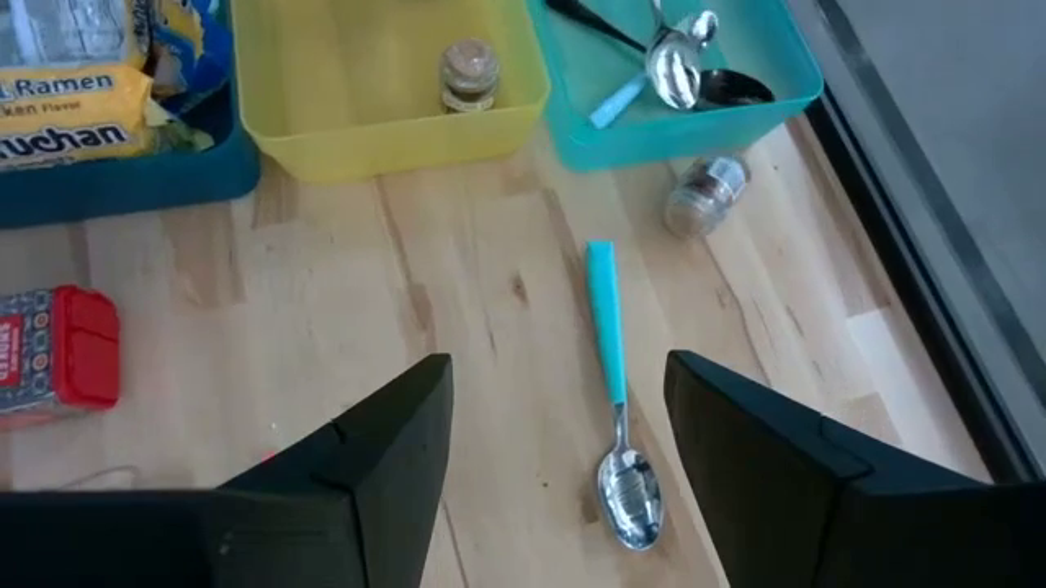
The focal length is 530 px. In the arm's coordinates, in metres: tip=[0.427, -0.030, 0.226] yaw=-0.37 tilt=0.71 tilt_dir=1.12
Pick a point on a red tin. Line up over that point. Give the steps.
Red tin: pixel (59, 353)
Spot straight below the gripper: (511, 449)
Error right in the picture ≈ -0.235 m
Error up in the picture ≈ 0.040 m
Picture right, in the arm's axes = (cos(yaw), sin(yaw)) = (cos(-0.37), sin(-0.37)) = (0.932, -0.362)
Picture up, in the arm's axes = (-sin(yaw), cos(yaw)) = (0.362, 0.932)
Move = error right × picture right + error up × picture up = -0.235 × (0.932, -0.362) + 0.040 × (0.362, 0.932) = (-0.205, 0.122) m
New position = tip + move = (0.427, -0.030) + (-0.205, 0.122) = (0.222, 0.092) m
Distance to move = √((-0.205)² + 0.122²) = 0.239 m
Already lined up (within 0.02 m)? 0.239 ≥ 0.02, so no
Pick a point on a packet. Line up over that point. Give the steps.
Packet: pixel (82, 98)
Spot straight below the gripper: (511, 449)
Error right in the picture ≈ -0.214 m
Error up in the picture ≈ 0.151 m
Picture right, in the arm's axes = (cos(yaw), sin(yaw)) = (cos(-0.37), sin(-0.37)) = (0.932, -0.362)
Picture up, in the arm's axes = (-sin(yaw), cos(yaw)) = (0.362, 0.932)
Move = error right × picture right + error up × picture up = -0.214 × (0.932, -0.362) + 0.151 × (0.362, 0.932) = (-0.145, 0.218) m
New position = tip + move = (0.427, -0.030) + (-0.145, 0.218) = (0.282, 0.188) m
Distance to move = √((-0.145)² + 0.218²) = 0.262 m
Already lined up (within 0.02 m)? 0.262 ≥ 0.02, so no
